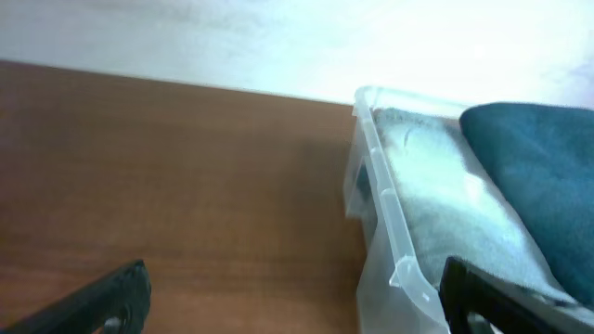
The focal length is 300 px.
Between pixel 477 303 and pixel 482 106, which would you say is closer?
pixel 477 303

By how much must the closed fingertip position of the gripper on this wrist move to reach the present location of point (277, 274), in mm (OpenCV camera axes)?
(-20, 71, 202)

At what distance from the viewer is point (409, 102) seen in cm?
36.5

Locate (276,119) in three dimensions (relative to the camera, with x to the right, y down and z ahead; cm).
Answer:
(-4.0, -8.6, 53.4)

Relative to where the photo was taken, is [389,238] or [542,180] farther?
[542,180]

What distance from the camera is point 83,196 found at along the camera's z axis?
13.14 inches

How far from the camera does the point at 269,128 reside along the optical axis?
50.5cm

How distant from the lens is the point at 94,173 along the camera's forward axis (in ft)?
1.195

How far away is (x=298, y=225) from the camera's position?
0.350 m

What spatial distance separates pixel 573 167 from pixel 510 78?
0.401 meters

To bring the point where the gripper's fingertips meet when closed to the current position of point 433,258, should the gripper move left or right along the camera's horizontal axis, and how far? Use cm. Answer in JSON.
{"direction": "right", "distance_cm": 9.3}

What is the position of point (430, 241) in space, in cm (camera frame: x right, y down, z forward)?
(9.4, 5.3, 21.5)

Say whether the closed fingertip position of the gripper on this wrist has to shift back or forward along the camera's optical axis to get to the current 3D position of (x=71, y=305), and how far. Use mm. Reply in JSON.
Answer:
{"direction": "back", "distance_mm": 30}

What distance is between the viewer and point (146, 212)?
0.329 metres

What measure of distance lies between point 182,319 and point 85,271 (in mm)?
102

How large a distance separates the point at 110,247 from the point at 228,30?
0.408 metres

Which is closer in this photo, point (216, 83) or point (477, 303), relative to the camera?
point (477, 303)

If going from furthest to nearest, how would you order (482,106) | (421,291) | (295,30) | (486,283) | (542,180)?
(295,30) > (482,106) > (542,180) > (421,291) > (486,283)

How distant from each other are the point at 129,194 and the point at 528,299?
0.373 metres

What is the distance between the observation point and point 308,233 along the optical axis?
343 mm

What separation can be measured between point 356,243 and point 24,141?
442 millimetres

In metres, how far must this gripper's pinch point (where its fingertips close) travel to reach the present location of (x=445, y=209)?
0.195

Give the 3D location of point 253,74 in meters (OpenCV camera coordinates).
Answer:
(-0.087, -0.182, 0.587)

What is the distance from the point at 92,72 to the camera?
0.565 m

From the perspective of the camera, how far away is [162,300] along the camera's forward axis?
259 millimetres

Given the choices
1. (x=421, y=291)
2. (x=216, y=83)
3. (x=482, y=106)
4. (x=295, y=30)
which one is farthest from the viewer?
(x=216, y=83)

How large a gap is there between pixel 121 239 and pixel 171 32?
0.394 meters
